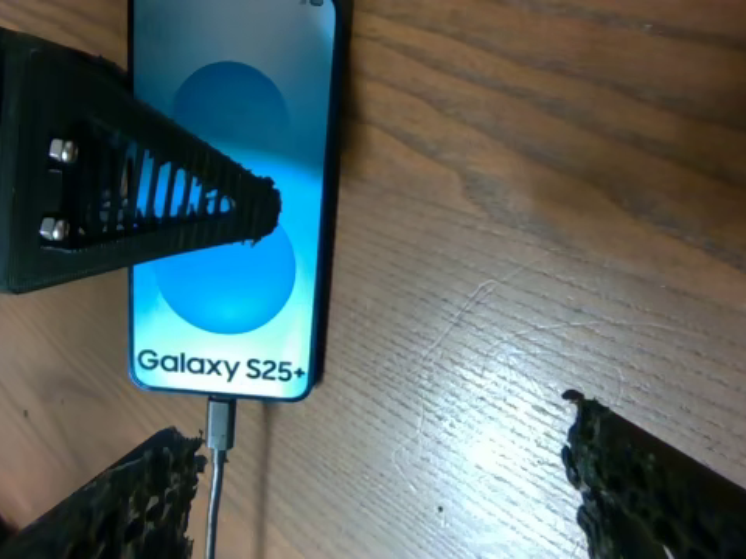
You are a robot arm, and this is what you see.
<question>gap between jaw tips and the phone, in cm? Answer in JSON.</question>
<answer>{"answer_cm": 15.5}</answer>
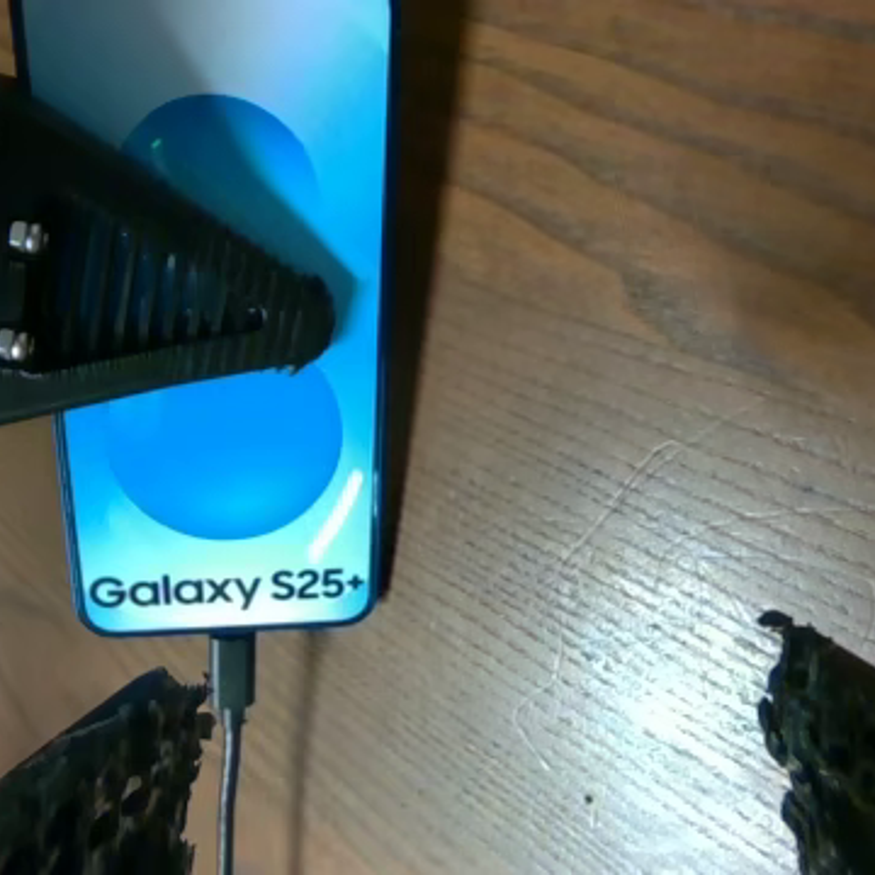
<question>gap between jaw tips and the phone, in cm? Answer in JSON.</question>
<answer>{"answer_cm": 10.8}</answer>
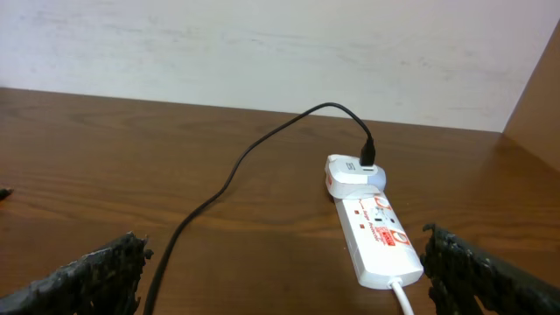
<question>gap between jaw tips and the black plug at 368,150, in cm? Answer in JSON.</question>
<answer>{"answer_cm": 28.3}</answer>
